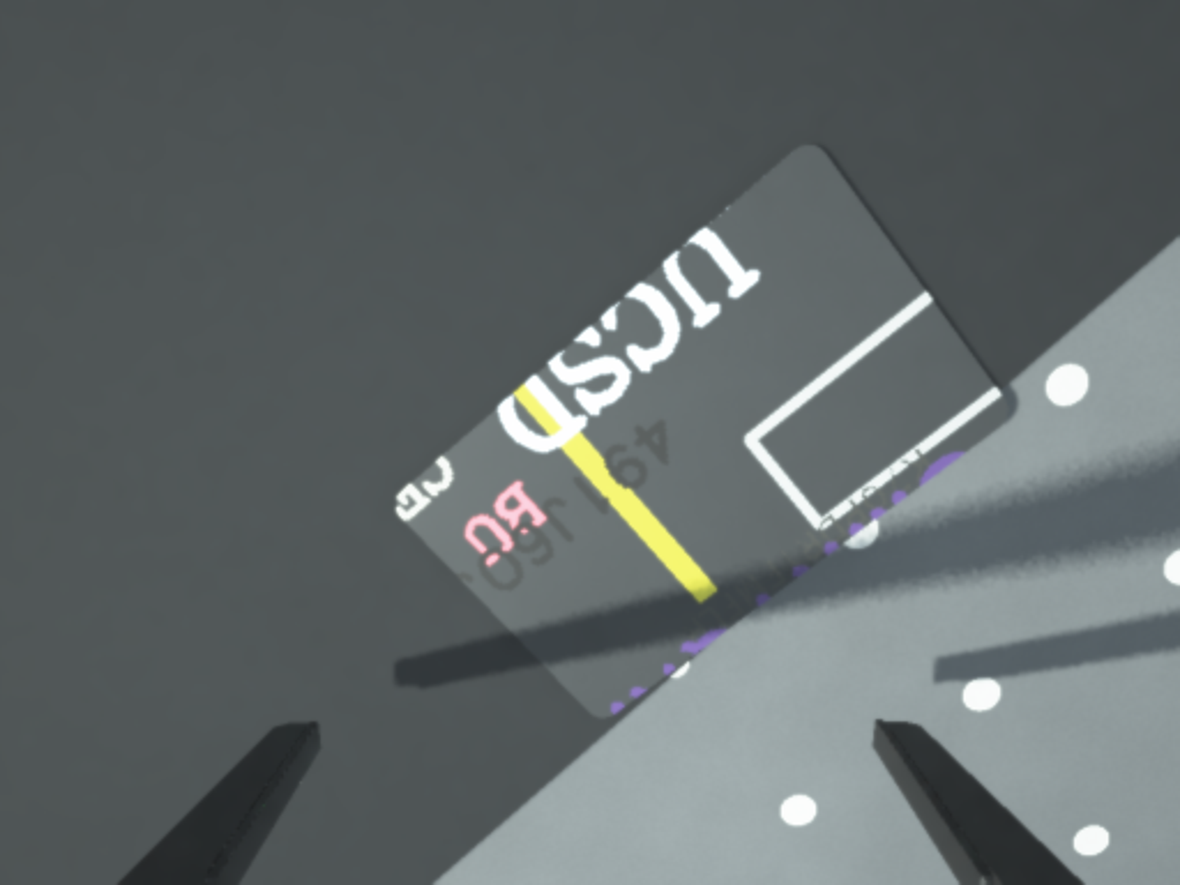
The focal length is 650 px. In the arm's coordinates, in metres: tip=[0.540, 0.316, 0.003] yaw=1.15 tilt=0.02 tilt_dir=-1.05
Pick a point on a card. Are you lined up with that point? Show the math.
Card: at (706, 439)
Where the gripper would land: (596, 694)
Gap right in the picture ≈ 0.018 m
Gap up in the picture ≈ 0.046 m
Picture right, in the arm's axes = (cos(yaw), sin(yaw)) = (cos(1.15), sin(1.15)) = (0.408, 0.913)
Picture up, in the arm's axes = (-sin(yaw), cos(yaw)) = (-0.913, 0.408)
Move = gap right · picture right + gap up · picture up = 0.018 · (0.408, 0.913) + 0.046 · (-0.913, 0.408) = (-0.035, 0.035) m
Target = tip + move = (0.540, 0.316) + (-0.035, 0.035) = (0.505, 0.351) m
Length of the move = √((-0.035)² + 0.035²) = 0.049 m
Lined up (within 0.02 m)? 0.049 ≥ 0.02, so no
